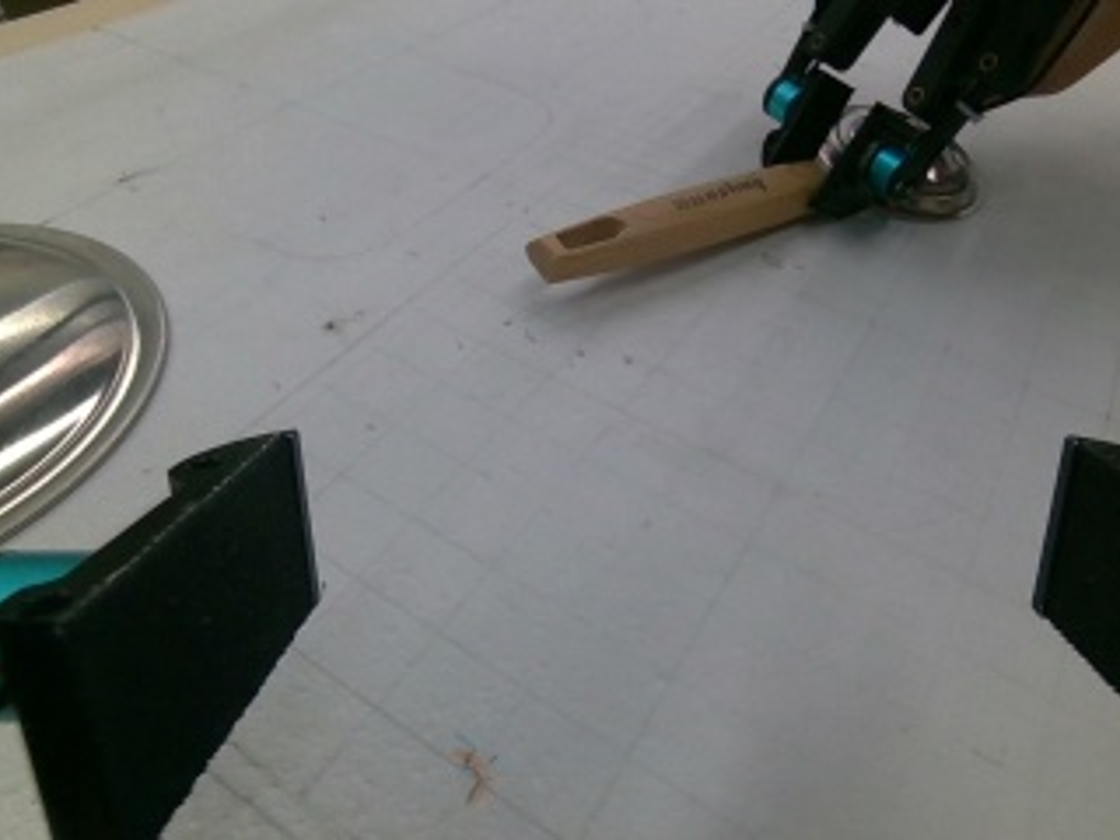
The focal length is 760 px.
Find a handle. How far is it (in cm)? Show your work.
Pixel: (708, 215)
Opposite edges: (670, 193), (688, 253)
Size in the image = √((688 − 670)² + (253 − 193)²) = 63 px
Actual size ≈ 2.0 cm
Distance = focal length × actual size / size in the image = 760 × 2.0 / 63 = 24.1 cm
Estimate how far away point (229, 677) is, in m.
0.077
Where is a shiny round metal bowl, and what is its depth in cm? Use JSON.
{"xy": [8, 309], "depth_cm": 21.4}
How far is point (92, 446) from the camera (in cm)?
18.9
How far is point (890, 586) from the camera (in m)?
0.179
